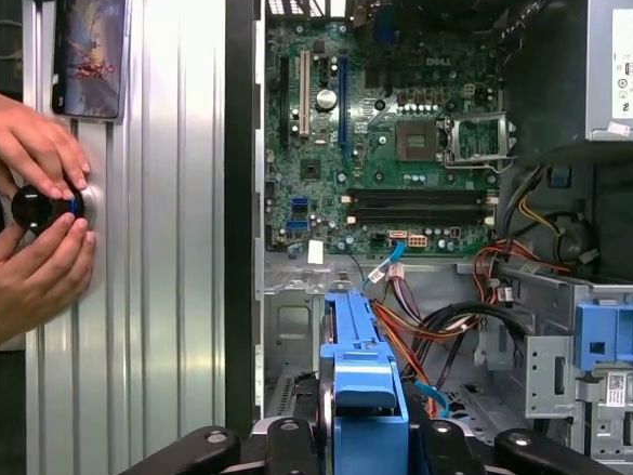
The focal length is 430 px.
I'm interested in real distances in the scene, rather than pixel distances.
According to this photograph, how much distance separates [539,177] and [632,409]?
22.3cm

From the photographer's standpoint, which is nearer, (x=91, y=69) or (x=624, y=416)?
(x=624, y=416)

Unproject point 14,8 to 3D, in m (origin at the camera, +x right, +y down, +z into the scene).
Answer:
(-0.961, -0.730, 1.362)

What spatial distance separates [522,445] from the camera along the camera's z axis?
102 mm

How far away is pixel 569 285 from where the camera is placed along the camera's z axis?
310mm

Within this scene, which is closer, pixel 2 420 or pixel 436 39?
pixel 436 39

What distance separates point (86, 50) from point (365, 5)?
30.1 cm

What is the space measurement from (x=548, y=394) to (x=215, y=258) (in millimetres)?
338

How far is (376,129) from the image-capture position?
44.7cm

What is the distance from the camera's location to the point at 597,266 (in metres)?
0.44

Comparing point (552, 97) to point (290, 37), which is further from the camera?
point (290, 37)

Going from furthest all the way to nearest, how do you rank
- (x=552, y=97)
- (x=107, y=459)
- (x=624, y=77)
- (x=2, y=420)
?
(x=2, y=420)
(x=107, y=459)
(x=552, y=97)
(x=624, y=77)

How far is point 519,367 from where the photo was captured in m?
0.40

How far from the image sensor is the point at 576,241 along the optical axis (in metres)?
0.45

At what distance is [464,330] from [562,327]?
0.349ft

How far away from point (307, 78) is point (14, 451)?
63.42 inches

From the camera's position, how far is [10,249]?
0.43 metres

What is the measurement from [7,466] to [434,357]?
1588 millimetres

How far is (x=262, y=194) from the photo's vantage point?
0.988 ft

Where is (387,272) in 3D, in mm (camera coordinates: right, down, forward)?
(76, 37, 453)

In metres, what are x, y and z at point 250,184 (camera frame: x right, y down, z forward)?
(-0.046, -0.037, 0.297)

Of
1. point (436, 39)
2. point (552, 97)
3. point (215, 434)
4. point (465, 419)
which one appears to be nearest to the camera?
point (215, 434)

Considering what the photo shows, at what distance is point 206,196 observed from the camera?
0.47 metres
